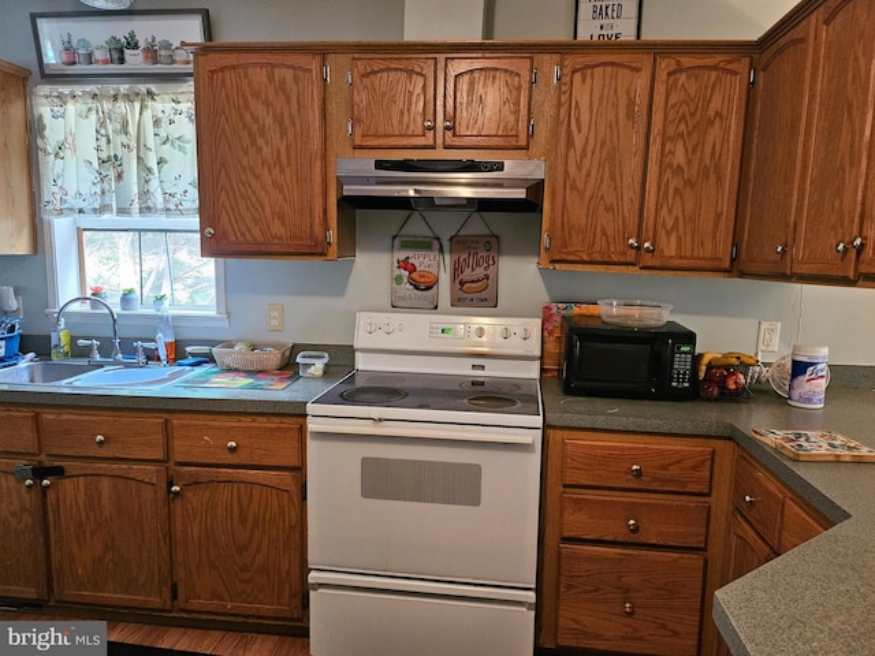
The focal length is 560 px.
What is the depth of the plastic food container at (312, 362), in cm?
232.0
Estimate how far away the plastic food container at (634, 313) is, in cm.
211.5
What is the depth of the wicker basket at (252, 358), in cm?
237.3
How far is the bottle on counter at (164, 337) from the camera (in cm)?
252.9
